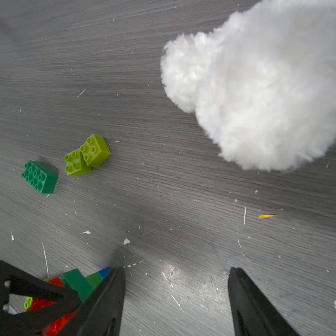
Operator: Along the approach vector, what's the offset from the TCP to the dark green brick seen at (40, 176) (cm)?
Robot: 21.2 centimeters
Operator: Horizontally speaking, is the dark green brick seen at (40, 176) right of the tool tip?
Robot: No
